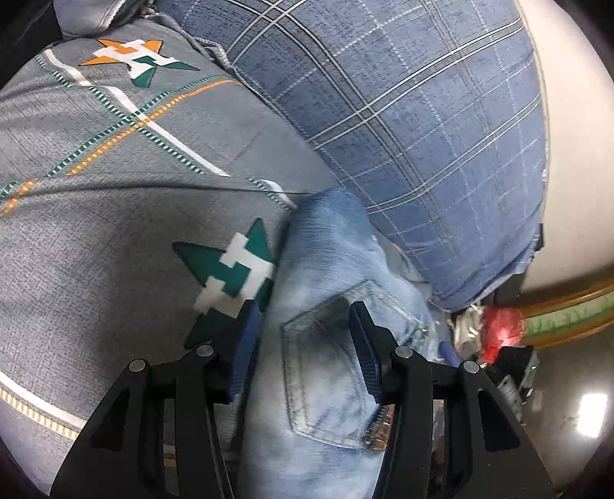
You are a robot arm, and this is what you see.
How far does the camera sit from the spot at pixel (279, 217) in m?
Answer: around 0.189 m
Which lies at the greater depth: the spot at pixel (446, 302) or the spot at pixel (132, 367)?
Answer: the spot at pixel (446, 302)
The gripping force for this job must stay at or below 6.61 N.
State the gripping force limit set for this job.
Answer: The gripping force limit is 6.61 N.
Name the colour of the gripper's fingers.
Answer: The gripper's fingers are black.
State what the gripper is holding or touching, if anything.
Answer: The gripper's fingers are open on either side of a piece of blue denim, and it doesn't appear to be gripping it firmly.
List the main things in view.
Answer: There is grey fabric with star and stripe patterns, a blue plaid fabric item, a piece of blue denim with a pocket, a red item in the background, and two black gripper fingers.
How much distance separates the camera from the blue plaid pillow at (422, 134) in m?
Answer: around 0.258 m
